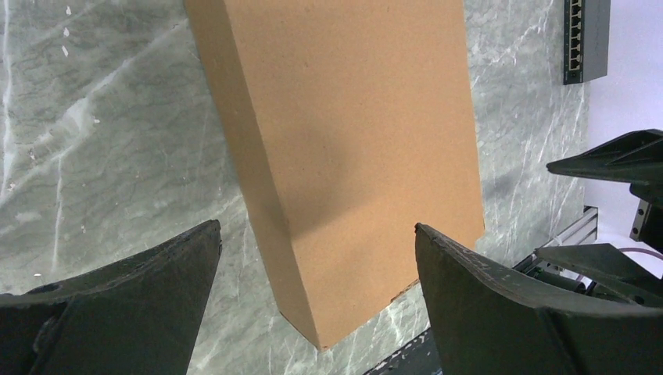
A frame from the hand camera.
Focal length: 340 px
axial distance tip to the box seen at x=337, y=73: 9 centimeters
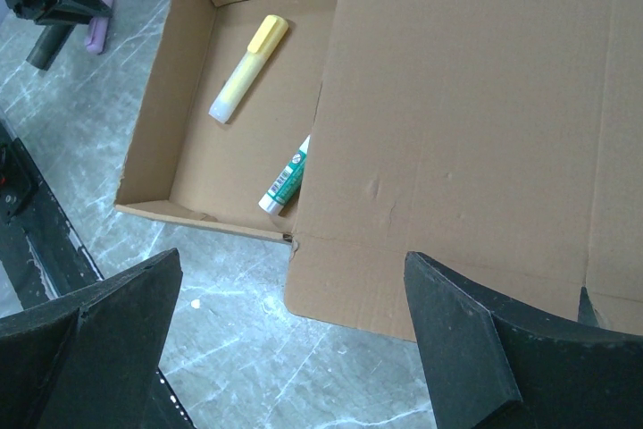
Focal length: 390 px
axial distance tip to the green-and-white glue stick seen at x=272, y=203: 14 centimeters
